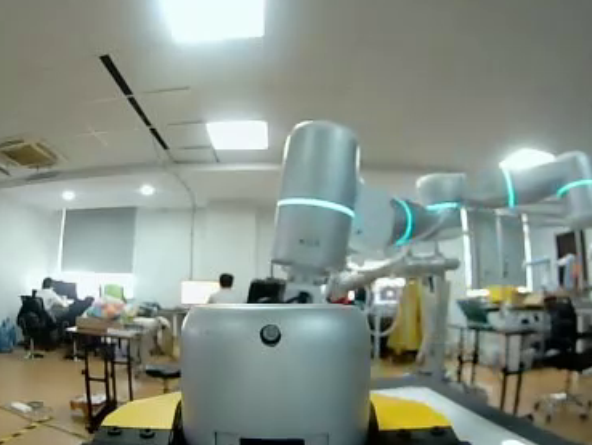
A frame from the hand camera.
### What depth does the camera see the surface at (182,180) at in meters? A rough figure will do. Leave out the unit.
4.4

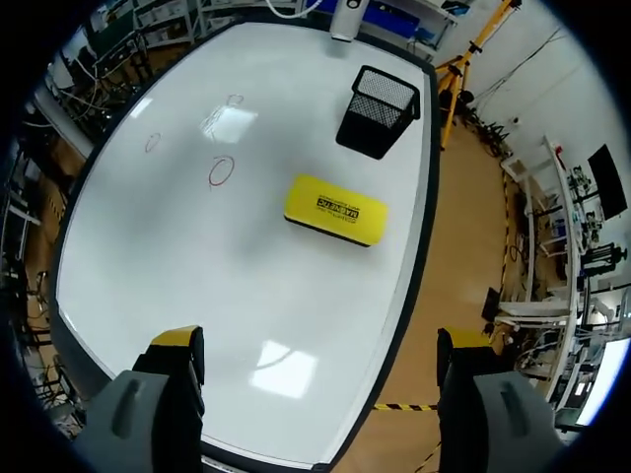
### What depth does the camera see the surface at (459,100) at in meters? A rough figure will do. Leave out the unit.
1.3

